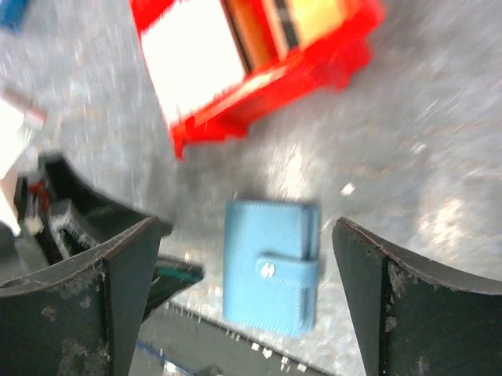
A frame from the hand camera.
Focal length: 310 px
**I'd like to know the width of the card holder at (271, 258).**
It measures about 8.2 cm.

